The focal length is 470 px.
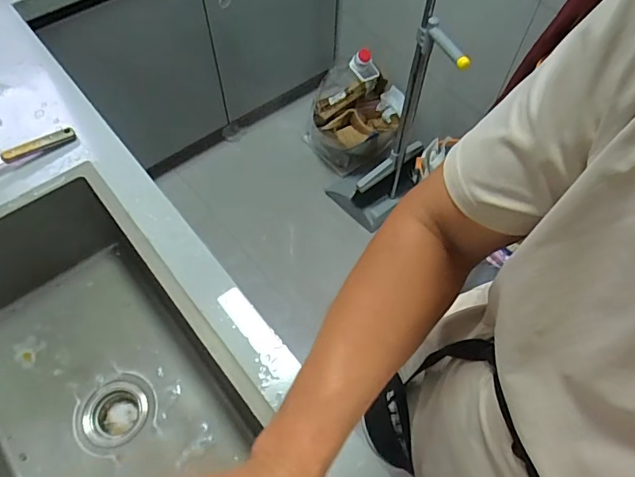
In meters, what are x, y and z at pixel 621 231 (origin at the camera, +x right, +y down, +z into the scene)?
(0.167, -0.004, 0.260)

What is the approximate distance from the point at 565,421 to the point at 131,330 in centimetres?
78.3

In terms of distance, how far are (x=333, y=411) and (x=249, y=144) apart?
1668 mm

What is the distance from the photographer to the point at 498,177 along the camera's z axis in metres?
0.330

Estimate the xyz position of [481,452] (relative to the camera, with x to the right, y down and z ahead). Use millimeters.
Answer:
(147, 192, 425)

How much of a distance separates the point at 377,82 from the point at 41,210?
4.241 feet

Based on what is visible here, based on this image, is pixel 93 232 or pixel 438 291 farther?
pixel 93 232

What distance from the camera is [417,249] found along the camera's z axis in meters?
0.386

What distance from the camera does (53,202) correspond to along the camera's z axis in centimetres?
84.9

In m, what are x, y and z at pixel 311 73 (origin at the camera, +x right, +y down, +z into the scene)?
(-0.027, -0.755, 2.165)

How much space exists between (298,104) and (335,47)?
1.134ft

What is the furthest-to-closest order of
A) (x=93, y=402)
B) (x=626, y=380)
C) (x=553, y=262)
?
(x=93, y=402) > (x=553, y=262) > (x=626, y=380)

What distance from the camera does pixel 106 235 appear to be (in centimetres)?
98.4

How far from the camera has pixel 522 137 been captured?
1.019ft

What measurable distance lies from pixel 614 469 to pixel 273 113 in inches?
76.97

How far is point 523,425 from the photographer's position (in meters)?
0.353

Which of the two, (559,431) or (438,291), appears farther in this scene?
(438,291)

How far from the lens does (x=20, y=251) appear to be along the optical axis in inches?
35.00

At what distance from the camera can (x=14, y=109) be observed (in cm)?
96.2

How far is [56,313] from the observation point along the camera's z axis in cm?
93.4

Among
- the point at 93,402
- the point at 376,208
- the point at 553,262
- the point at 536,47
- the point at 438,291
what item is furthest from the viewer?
the point at 376,208

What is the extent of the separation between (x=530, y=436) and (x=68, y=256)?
0.912 metres

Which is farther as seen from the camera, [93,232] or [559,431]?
[93,232]
